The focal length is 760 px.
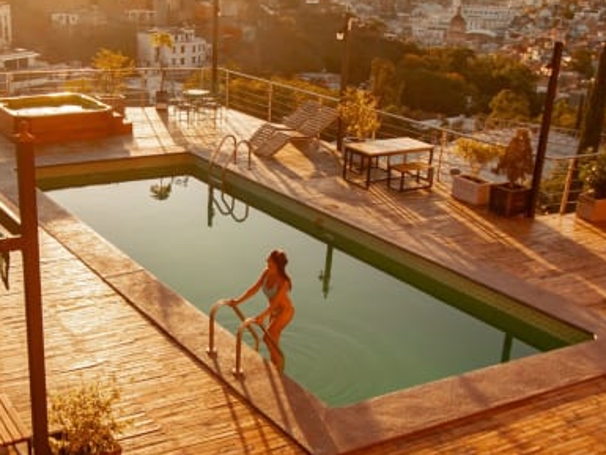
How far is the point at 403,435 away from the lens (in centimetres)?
536

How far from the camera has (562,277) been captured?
832 centimetres

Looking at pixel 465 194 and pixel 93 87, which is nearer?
pixel 465 194

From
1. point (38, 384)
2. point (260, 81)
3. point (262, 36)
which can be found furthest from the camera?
point (262, 36)

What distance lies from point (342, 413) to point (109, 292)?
2.87m

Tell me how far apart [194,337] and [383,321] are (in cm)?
255

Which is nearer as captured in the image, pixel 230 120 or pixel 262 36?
pixel 230 120

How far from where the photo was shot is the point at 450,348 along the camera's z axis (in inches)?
306

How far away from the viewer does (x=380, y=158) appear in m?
11.8

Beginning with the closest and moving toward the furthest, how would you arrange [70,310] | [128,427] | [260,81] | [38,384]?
1. [38,384]
2. [128,427]
3. [70,310]
4. [260,81]

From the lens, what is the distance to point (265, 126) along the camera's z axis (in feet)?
42.6

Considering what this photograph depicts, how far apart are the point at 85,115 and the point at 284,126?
349cm

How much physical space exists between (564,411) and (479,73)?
52292mm

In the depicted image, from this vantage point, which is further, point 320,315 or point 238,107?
point 238,107

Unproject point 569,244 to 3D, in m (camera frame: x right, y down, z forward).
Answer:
(3.03, 0.20, 9.32)

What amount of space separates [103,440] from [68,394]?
41 cm

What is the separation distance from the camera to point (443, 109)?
52204 mm

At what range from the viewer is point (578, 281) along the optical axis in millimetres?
8273

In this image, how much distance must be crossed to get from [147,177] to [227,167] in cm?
148

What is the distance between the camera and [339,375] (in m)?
7.27

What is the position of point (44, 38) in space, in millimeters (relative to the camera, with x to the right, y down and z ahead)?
(-27081, -19794, 76169)

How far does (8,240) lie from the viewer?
3798 mm

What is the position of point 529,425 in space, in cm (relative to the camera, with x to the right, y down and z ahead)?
(158, 141, 569)
